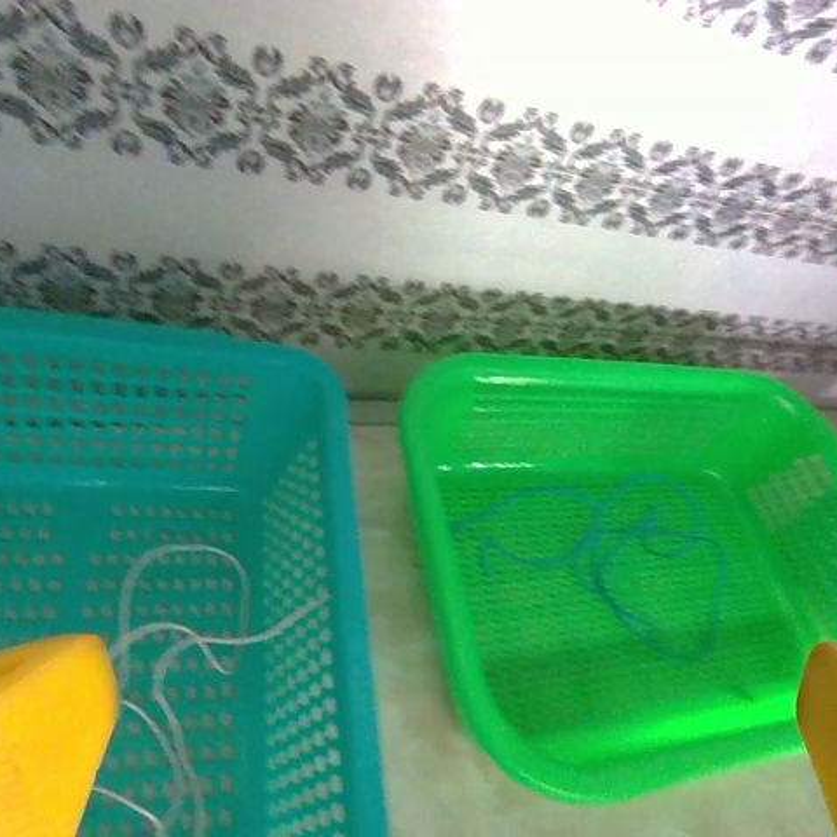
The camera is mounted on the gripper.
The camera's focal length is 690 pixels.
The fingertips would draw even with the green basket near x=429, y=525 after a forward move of 9 in.
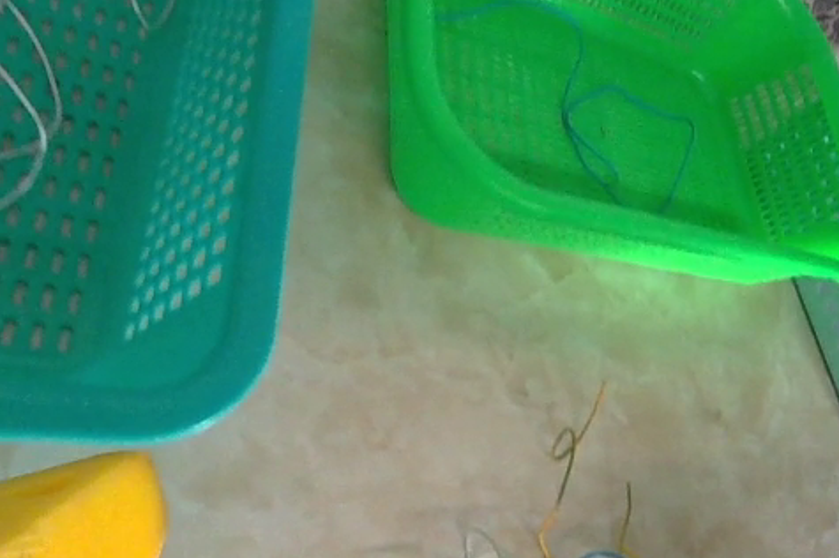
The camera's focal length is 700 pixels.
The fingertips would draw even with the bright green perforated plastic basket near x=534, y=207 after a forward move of 8 in.
